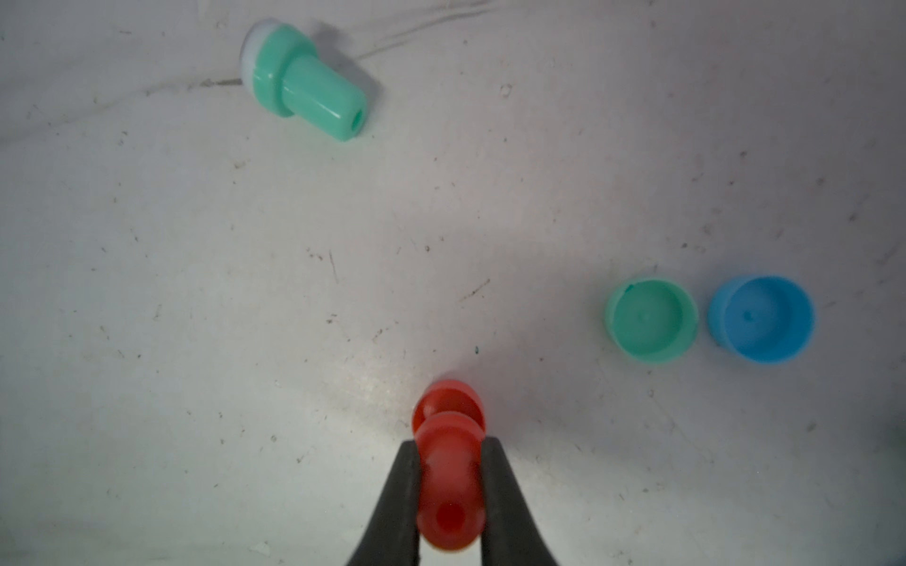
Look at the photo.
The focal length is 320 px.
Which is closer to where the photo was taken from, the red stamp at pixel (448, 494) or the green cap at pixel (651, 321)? the red stamp
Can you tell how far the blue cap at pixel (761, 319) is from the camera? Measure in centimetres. roughly 10.4 centimetres
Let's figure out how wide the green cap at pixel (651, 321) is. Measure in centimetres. roughly 2.9 centimetres
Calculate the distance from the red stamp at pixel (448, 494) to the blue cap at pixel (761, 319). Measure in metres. roughly 0.113 metres
